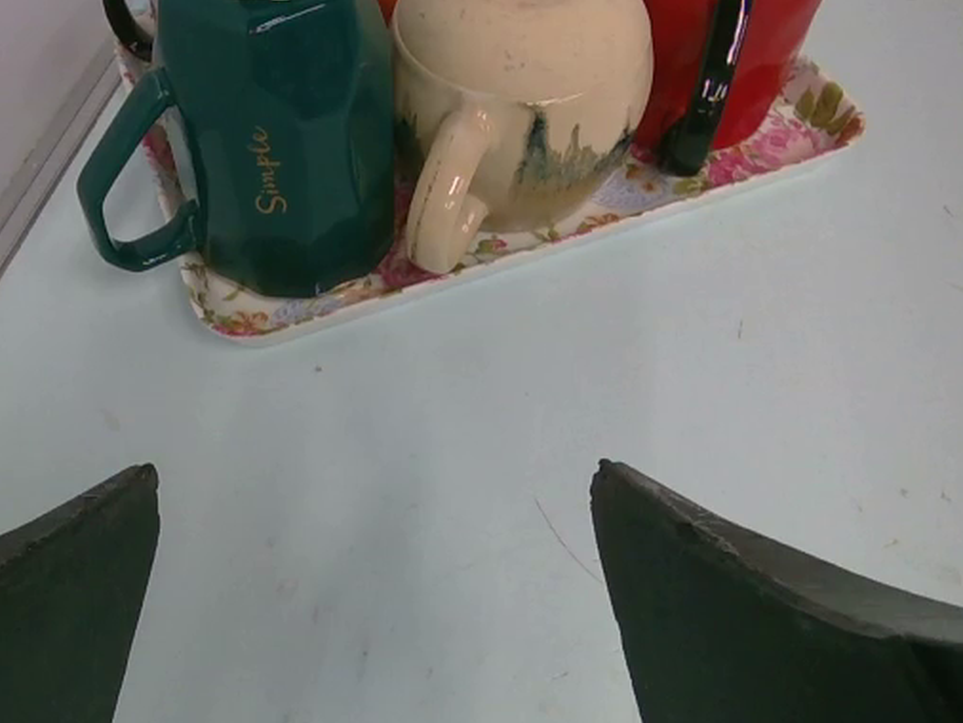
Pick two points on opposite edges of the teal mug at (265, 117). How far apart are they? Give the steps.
True size ≈ 9.2 cm
Edges: (115, 117), (393, 117)
Size in pixels = 393 - 115 = 278 px
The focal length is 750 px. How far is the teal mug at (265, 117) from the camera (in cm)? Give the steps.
Depth = focal length × true size / size in pixels = 750 × 9.2 / 278 = 24.8 cm
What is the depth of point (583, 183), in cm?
27.6
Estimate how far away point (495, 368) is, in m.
0.275
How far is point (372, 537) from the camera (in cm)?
24.4
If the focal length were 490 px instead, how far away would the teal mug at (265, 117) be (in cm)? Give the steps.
Depth = focal length × true size / size in pixels = 490 × 9.2 / 278 = 16.2 cm
